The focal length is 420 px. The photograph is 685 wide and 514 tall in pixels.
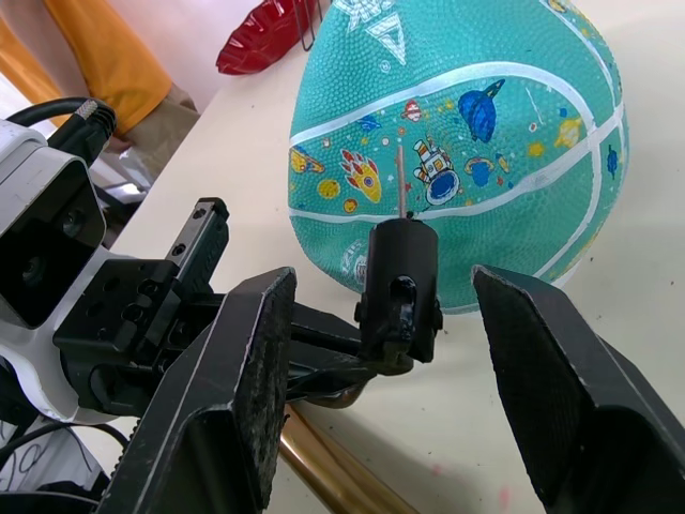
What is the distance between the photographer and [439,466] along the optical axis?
0.218 metres

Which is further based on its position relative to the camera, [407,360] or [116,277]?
[116,277]

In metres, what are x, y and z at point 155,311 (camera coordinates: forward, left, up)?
(0.146, 0.065, -0.020)

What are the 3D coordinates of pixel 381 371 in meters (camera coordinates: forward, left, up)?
(0.121, -0.012, -0.034)

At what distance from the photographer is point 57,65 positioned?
87.4cm

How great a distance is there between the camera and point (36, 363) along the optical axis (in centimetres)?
13.9

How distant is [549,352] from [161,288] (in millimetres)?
131

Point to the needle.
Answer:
[401, 191]

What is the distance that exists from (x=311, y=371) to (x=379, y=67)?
0.160 meters

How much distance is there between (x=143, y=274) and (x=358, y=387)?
0.089 meters

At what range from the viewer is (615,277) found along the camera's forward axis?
213 mm

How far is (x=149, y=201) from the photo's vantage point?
736mm

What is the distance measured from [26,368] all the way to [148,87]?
1.054m

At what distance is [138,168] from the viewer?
1120 millimetres

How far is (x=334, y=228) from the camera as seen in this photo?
0.235 metres

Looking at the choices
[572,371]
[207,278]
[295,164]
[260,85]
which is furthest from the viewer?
[260,85]

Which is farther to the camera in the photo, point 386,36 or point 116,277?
point 386,36

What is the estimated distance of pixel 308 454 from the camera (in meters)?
0.244
